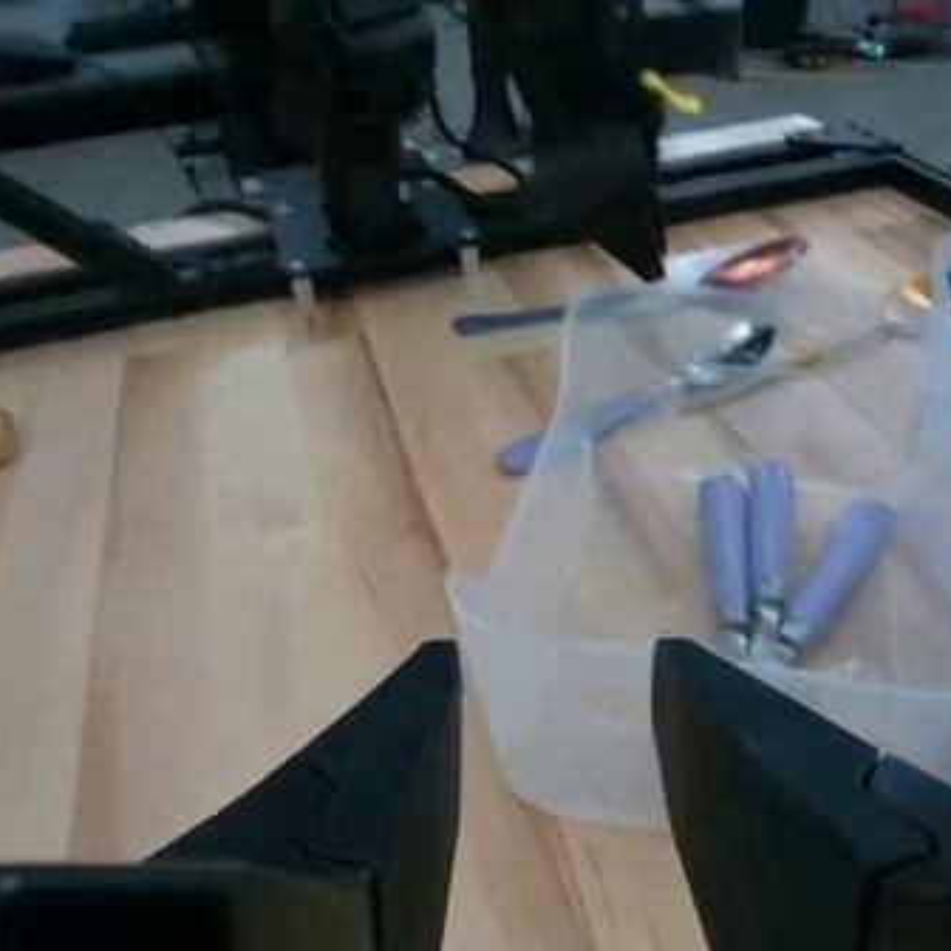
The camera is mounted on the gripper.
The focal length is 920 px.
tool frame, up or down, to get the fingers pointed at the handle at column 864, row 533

down

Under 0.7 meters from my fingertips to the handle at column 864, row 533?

yes

